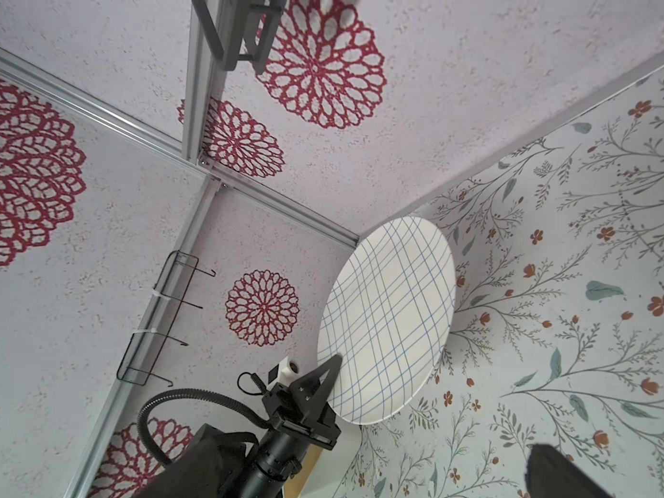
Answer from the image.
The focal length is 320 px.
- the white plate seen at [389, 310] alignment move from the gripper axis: 1.5 cm right, then 10.8 cm down.
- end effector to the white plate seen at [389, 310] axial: 26.1 cm.
